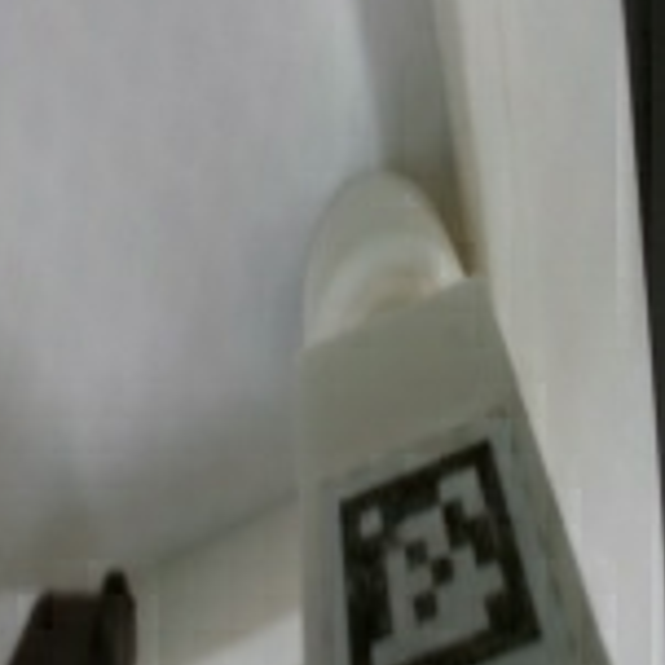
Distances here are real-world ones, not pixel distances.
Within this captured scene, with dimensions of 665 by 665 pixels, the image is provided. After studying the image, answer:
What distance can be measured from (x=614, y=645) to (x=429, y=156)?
6.5cm

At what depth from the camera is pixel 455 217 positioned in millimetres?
142

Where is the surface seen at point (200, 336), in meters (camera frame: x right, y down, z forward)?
(-0.027, 0.000, 0.146)

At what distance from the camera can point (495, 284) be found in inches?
4.66

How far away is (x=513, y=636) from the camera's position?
0.072 meters

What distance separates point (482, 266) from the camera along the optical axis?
12.4 centimetres

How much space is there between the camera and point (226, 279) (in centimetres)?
14.4

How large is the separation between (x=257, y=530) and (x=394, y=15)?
0.067m

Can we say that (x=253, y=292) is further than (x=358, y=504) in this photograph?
Yes

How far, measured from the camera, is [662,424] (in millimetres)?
158

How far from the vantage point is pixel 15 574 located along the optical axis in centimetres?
15.4

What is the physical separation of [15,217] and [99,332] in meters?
0.020

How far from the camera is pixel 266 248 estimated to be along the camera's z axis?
0.143m

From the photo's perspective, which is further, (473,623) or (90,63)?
(90,63)

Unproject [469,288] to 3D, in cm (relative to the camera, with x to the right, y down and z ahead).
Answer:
(2.1, -0.4, 10.4)

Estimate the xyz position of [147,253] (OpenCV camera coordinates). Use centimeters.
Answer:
(-3.7, -0.9, 14.2)

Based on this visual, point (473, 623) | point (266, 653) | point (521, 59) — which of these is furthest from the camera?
point (266, 653)

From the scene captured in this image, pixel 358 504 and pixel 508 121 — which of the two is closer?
pixel 358 504

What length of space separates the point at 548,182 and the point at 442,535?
4.8 cm

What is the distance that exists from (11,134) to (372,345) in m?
0.077

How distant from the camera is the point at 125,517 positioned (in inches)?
6.01

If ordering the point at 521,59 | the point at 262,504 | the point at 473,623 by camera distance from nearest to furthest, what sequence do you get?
the point at 473,623 → the point at 521,59 → the point at 262,504

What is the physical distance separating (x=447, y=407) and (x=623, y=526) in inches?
2.11
